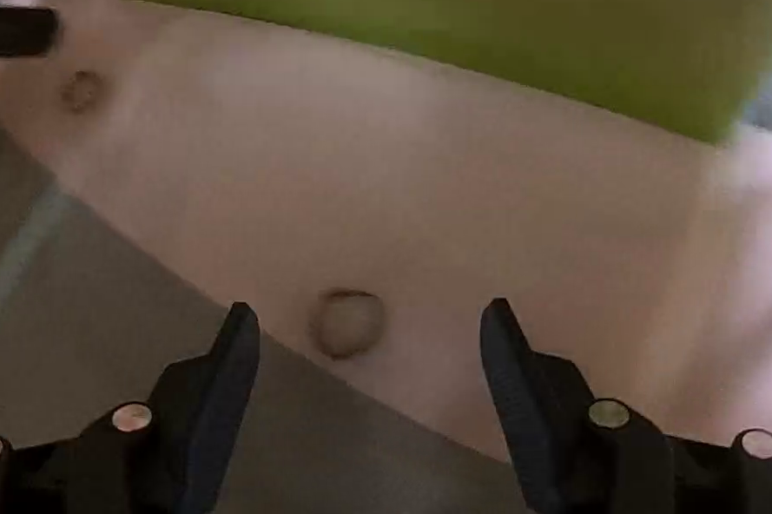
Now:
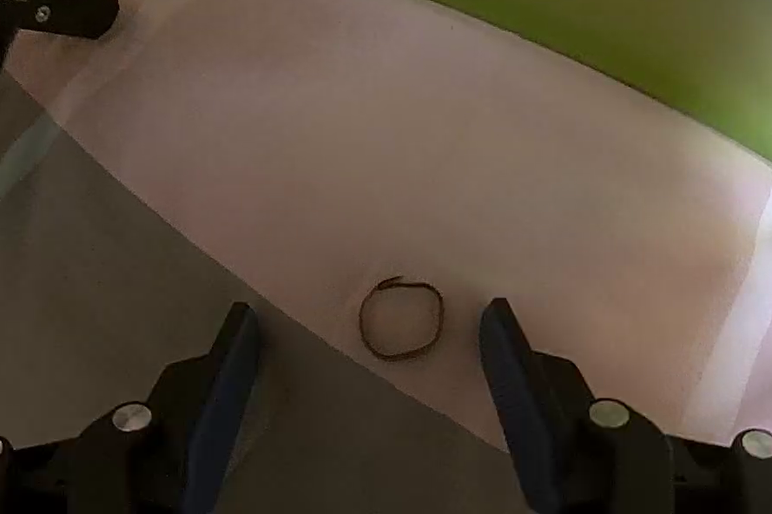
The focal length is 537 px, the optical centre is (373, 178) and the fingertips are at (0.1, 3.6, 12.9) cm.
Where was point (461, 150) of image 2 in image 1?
[411, 176]
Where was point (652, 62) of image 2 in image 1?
[571, 70]
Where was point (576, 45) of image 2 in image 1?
[505, 67]
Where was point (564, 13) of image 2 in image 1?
[483, 40]
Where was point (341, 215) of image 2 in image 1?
[314, 246]
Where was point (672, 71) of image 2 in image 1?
[591, 76]
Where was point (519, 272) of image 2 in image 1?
[479, 276]
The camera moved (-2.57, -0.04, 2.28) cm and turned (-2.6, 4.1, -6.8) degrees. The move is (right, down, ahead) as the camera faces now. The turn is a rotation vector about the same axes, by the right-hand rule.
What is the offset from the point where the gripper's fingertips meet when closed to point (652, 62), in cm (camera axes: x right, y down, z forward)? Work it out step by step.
Match in image 1: (571, 70)
Lens distortion: too large to triangulate
Depth by eye ≈ 13.7 cm
Right of the camera ≈ 8.1 cm
Down from the camera ≈ -3.3 cm
From the fingertips = (right, down, depth) − fingertips = (8.1, -3.3, 13.7) − (0.1, 3.6, 12.9) = (8.0, -6.9, 0.8) cm
Between the fingers? no
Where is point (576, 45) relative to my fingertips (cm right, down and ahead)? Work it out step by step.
Match in image 1: (505, 67)
Lens distortion: too large to triangulate
Depth by eye ≈ 14.9 cm
Right of the camera ≈ 6.1 cm
Down from the camera ≈ -4.0 cm
From the fingertips = (right, down, depth) − fingertips = (6.1, -4.0, 14.9) − (0.1, 3.6, 12.9) = (6.0, -7.6, 2.0) cm
Between the fingers? no
